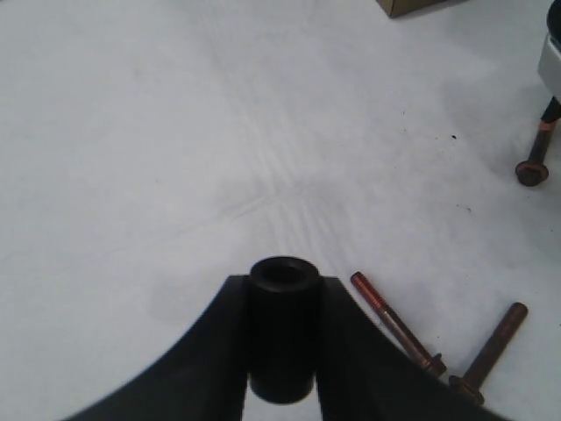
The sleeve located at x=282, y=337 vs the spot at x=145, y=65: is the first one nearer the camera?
yes
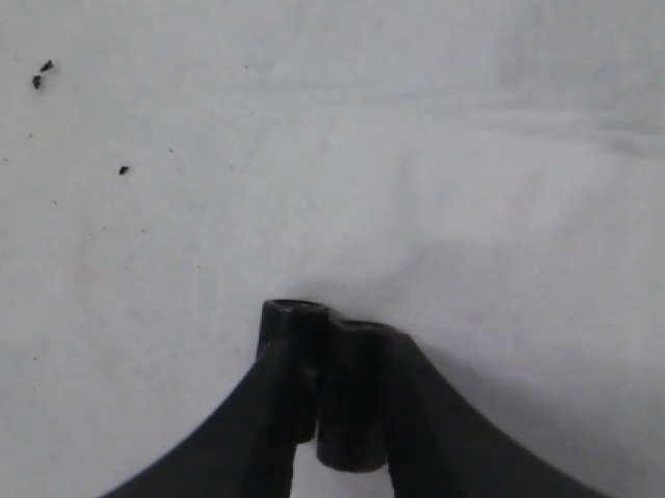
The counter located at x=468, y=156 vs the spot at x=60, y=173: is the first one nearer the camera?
yes
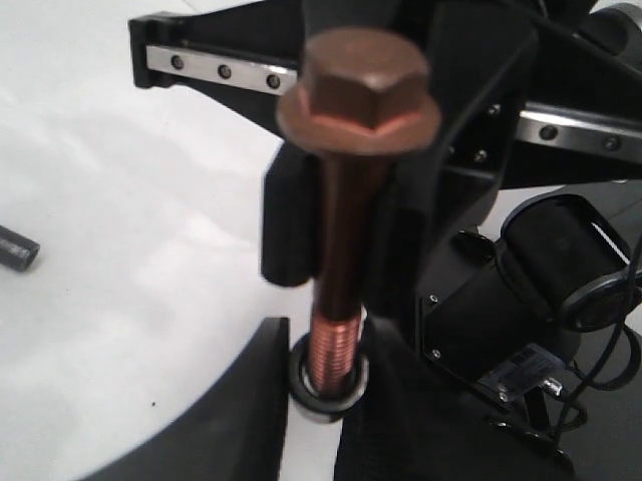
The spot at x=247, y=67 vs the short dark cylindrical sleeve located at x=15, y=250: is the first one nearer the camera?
yes
